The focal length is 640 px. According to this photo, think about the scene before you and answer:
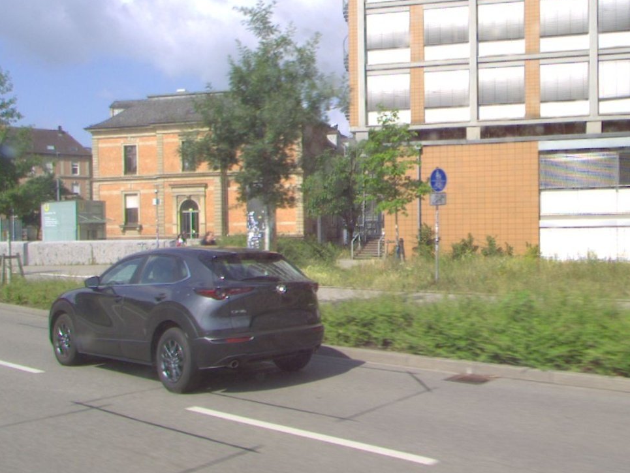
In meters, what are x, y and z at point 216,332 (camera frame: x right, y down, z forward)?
(-0.96, 0.93, 6.62)

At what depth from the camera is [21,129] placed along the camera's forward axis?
19564mm

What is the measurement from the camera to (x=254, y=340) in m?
6.69

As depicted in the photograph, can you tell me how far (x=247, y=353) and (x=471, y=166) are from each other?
20.1 metres

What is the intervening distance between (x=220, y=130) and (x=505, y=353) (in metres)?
6.02

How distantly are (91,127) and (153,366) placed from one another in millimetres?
55984

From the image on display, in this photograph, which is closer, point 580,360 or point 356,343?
point 580,360

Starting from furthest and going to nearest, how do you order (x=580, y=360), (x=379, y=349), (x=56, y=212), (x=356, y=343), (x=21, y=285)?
(x=56, y=212) → (x=21, y=285) → (x=356, y=343) → (x=379, y=349) → (x=580, y=360)

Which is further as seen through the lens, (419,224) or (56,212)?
(56,212)

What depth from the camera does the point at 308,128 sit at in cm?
1035

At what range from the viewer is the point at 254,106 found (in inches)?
426

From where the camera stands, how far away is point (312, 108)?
10652 mm

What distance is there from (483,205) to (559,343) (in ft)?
59.9

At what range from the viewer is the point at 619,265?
51.7 ft

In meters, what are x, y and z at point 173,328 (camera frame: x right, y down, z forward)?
(-1.52, 0.98, 7.37)

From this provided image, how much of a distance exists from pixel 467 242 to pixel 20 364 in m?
19.0

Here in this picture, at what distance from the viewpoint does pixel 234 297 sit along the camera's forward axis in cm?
669

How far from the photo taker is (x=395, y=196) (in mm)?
21279

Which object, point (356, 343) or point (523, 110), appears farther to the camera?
point (523, 110)

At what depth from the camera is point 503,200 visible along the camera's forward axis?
2460 centimetres

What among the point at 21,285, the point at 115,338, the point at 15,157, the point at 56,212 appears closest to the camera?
the point at 115,338

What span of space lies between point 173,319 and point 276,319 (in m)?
1.08

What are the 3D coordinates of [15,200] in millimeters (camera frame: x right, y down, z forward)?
(-8394, -983, 19708)
